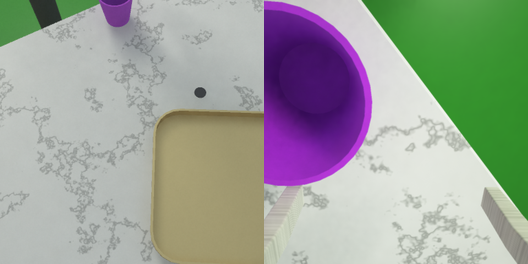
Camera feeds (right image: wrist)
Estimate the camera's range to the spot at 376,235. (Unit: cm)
23.2
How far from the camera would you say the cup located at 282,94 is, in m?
0.177
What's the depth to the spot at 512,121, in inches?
40.2
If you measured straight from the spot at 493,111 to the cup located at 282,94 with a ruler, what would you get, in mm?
938
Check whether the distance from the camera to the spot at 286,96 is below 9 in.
Yep.
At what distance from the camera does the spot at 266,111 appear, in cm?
15.3
